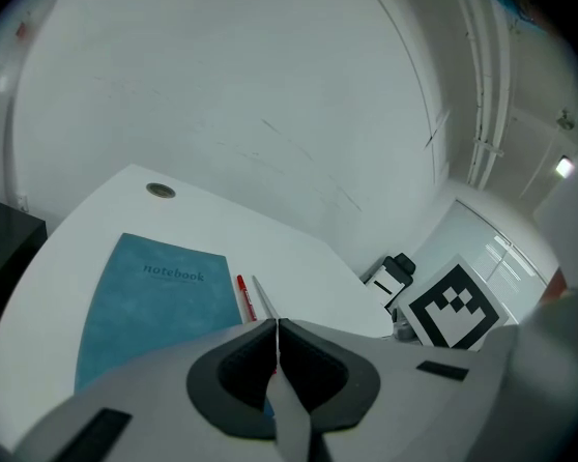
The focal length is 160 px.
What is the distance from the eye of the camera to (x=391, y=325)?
1.502 feet

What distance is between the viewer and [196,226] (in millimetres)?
269

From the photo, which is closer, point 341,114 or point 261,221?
point 261,221

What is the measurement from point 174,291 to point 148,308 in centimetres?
3.3

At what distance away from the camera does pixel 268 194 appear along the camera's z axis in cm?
77.4

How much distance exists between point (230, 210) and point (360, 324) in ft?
1.533

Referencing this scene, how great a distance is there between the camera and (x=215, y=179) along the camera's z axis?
614 millimetres

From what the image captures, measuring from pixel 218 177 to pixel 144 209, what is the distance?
17.81 inches

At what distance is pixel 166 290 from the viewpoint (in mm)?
126

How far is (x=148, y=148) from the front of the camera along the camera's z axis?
0.415 meters

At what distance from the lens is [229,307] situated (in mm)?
160

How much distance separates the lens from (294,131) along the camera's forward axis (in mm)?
653

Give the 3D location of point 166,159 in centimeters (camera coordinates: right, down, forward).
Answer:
(-45.9, -28.5, 47.0)

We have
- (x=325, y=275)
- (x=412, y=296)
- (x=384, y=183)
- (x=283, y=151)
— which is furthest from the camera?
(x=384, y=183)

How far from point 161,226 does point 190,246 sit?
0.199ft

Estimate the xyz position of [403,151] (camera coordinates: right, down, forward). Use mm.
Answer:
(927, -648, 1062)

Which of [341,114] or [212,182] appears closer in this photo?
[212,182]

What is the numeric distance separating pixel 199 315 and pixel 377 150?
48.49 inches

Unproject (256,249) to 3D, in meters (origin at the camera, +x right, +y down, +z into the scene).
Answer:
(-0.073, 0.040, 0.342)

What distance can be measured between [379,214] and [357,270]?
0.819 m

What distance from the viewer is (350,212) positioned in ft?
3.829

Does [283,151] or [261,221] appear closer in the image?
[261,221]

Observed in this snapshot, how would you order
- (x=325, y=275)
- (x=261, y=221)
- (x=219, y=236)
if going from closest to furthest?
(x=219, y=236)
(x=325, y=275)
(x=261, y=221)
